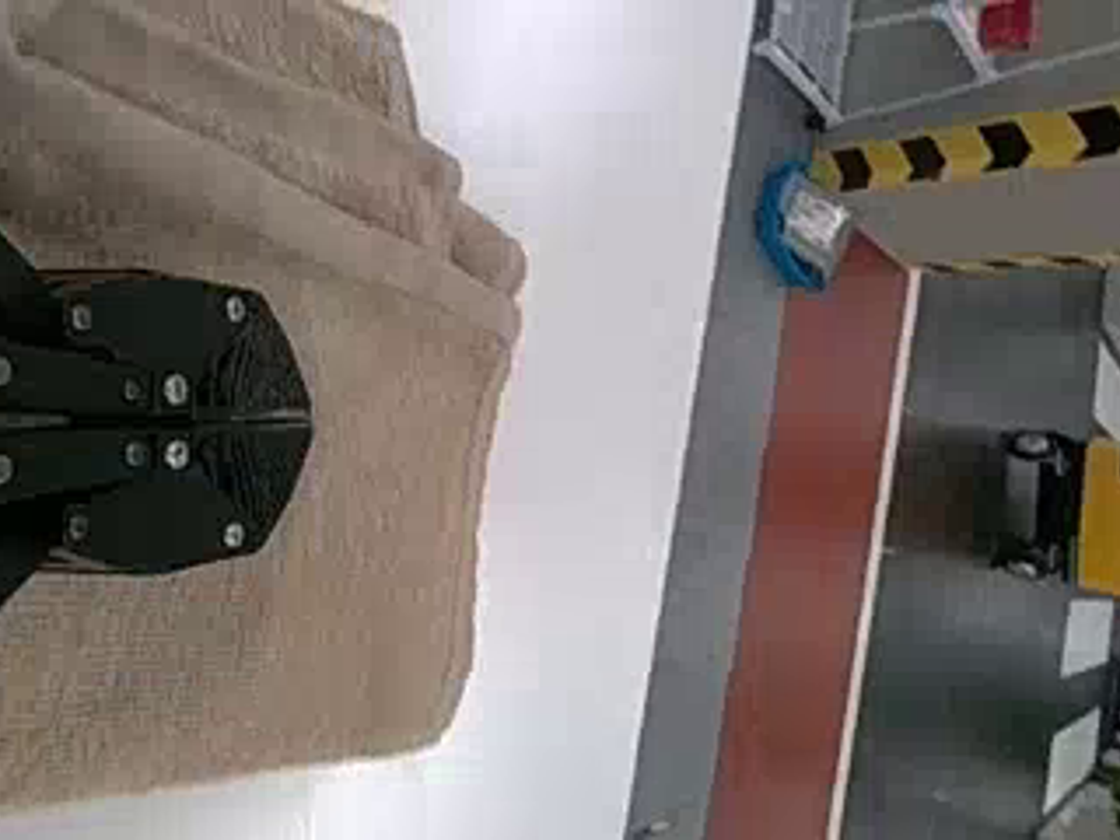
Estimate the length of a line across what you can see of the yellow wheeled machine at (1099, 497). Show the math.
Physical size ≈ 70.5 cm
Opposite edges: (1091, 589), (1105, 439)
Size in pixels = sqrt((1105 - 1091)^2 + (589 - 439)^2) = 151 px
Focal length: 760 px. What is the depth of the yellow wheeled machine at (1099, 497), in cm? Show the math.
Distance = focal length * physical size / size in pixels = 760 * 70.5 / 151 = 354.8 cm
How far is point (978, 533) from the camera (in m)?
3.56
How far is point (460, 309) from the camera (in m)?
0.25
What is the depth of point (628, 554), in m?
0.38
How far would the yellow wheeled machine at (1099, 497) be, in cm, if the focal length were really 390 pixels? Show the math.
Distance = focal length * physical size / size in pixels = 390 * 70.5 / 151 = 182.1 cm
